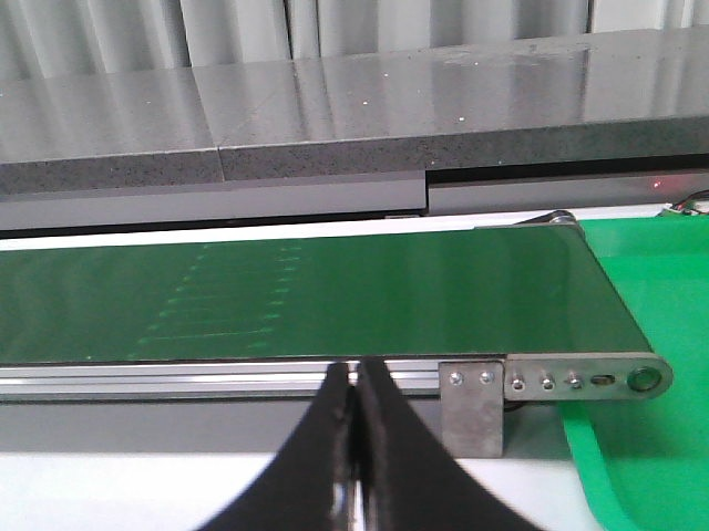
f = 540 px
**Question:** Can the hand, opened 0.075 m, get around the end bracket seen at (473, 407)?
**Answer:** Yep

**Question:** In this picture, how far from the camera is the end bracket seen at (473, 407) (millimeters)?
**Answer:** About 301 mm.

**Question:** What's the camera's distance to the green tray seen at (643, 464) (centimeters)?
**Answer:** It's about 30.0 cm away.

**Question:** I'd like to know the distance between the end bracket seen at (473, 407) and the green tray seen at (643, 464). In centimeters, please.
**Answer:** Estimated: 9.7 cm.

